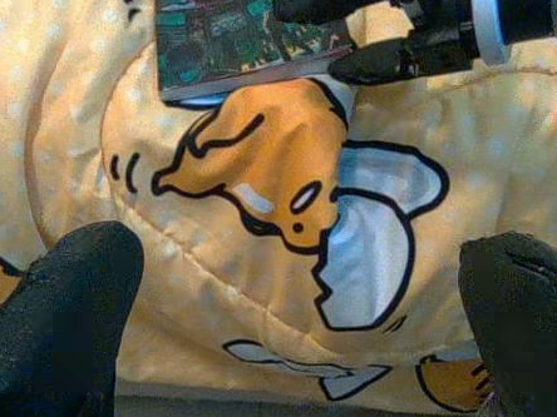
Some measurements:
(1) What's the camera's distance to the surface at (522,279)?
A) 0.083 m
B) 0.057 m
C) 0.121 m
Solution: A
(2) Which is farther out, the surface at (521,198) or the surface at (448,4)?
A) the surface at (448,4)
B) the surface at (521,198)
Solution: B
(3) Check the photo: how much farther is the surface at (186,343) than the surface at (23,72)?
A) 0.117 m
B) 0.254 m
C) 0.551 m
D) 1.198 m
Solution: A
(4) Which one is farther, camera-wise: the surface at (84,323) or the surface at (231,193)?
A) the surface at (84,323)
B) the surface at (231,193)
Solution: B
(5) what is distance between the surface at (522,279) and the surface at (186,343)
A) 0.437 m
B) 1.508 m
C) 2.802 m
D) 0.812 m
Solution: A
